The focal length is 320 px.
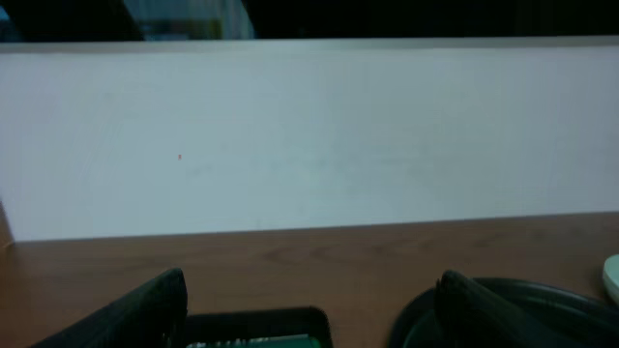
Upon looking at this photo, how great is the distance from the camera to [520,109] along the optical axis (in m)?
0.625

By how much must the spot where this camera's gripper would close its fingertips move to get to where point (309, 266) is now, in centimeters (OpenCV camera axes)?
(-0.2, 12.4, 44.6)

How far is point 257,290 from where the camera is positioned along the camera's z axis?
0.483 m

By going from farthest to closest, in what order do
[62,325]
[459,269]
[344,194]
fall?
[344,194], [459,269], [62,325]

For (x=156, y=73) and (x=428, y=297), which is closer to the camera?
(x=428, y=297)

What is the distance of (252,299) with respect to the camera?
1.520ft

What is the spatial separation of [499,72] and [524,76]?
0.053 metres

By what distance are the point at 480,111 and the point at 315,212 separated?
38.6 cm

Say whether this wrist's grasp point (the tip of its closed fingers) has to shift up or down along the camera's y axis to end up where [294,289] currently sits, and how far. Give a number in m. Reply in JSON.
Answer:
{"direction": "down", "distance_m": 0.143}

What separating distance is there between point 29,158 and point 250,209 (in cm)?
42.8

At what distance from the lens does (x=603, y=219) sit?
0.680m

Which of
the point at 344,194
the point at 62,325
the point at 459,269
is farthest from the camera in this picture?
the point at 344,194

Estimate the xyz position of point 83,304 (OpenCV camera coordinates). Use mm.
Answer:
(-337, 191, 459)

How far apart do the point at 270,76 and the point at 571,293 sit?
0.570 meters

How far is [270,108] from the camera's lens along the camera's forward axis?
0.592 meters

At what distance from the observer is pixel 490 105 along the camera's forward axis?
61.8 centimetres

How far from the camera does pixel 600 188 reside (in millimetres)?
692

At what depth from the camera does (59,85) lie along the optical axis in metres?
0.557

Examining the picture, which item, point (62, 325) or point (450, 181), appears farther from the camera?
point (450, 181)

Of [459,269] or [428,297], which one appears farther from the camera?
[459,269]

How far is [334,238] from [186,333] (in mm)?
329

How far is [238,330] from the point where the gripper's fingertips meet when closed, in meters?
0.339

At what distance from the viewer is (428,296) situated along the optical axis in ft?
1.443

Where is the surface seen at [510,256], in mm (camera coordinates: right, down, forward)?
(353, 146, 554)

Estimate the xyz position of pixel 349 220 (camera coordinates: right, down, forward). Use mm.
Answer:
(81, 98, 669)

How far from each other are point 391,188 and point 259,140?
0.934ft

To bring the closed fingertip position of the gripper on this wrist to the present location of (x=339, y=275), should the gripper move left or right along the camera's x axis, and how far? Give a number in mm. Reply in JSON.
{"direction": "right", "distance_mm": 47}
